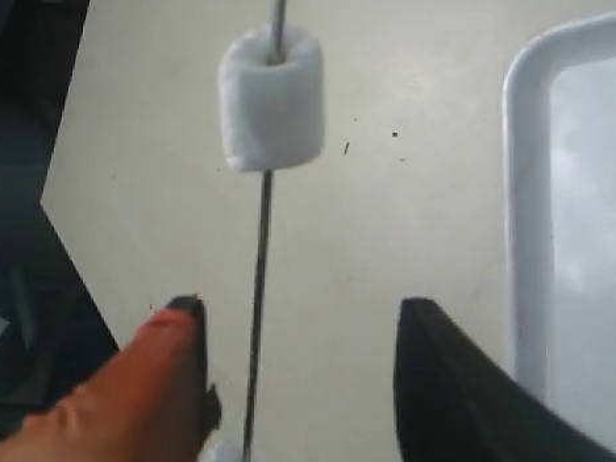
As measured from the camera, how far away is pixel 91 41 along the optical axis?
0.803m

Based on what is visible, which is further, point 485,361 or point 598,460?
point 485,361

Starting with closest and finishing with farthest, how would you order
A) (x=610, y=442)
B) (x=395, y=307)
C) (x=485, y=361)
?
(x=485, y=361), (x=610, y=442), (x=395, y=307)

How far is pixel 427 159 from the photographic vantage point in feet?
1.148

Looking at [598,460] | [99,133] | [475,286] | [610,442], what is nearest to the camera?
[598,460]

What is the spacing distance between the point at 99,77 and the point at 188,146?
26.6cm

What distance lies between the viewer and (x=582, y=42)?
277 mm

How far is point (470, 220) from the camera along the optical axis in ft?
1.069

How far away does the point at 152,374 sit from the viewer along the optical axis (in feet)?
0.291

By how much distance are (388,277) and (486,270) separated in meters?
0.066

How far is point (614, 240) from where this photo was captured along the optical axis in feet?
0.882

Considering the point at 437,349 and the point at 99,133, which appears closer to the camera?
the point at 437,349

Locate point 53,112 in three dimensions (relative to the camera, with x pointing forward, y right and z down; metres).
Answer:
(1.733, -0.687, -0.320)

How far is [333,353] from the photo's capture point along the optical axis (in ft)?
1.322

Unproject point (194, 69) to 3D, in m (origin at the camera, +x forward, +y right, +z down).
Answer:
(0.572, -0.102, -0.145)

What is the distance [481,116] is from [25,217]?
4.602ft

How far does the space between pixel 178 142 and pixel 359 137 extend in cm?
24.7

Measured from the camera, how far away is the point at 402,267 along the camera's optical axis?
14.23 inches

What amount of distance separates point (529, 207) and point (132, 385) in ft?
0.803

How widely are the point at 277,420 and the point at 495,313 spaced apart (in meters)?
0.191

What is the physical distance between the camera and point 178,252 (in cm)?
57.2

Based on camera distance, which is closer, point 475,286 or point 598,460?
point 598,460

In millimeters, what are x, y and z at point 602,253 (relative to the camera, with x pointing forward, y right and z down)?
(272, 122, 9)
